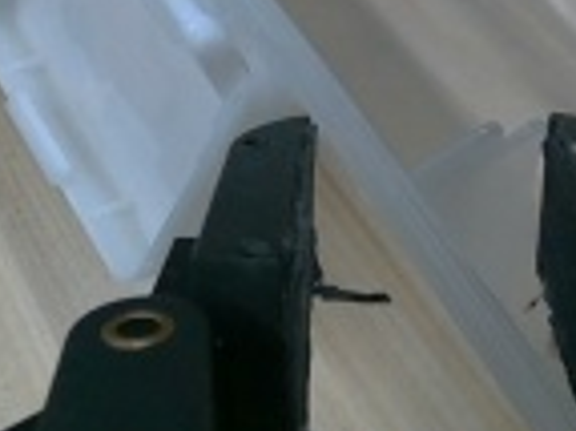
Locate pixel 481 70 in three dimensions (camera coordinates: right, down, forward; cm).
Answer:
(4.6, -3.5, 20.4)

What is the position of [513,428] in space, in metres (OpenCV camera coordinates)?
(0.047, 0.044, 0.181)

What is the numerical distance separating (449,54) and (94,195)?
3.96 inches

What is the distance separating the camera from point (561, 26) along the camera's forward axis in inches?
7.99

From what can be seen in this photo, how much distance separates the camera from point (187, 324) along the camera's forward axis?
72mm

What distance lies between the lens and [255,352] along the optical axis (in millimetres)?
77

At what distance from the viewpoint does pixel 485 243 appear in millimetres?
192

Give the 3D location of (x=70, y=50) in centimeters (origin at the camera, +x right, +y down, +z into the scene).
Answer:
(-3.6, -2.8, 14.8)

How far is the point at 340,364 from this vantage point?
0.192m

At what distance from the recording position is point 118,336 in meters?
0.071

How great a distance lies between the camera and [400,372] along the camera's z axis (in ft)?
0.619

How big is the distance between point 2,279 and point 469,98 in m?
0.119

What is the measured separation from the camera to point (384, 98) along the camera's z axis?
20.8 centimetres

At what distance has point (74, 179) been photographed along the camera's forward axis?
0.143m

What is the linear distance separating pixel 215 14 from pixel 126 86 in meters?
0.043
